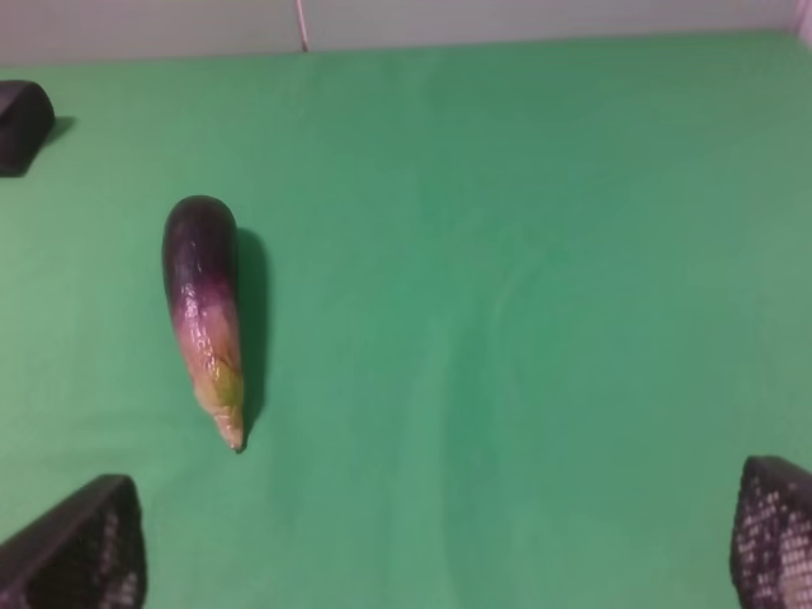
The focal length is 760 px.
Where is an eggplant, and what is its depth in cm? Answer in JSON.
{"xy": [198, 250], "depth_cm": 44.5}
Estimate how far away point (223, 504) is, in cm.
39.0
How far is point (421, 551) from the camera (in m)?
0.371
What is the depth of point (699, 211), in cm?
52.8
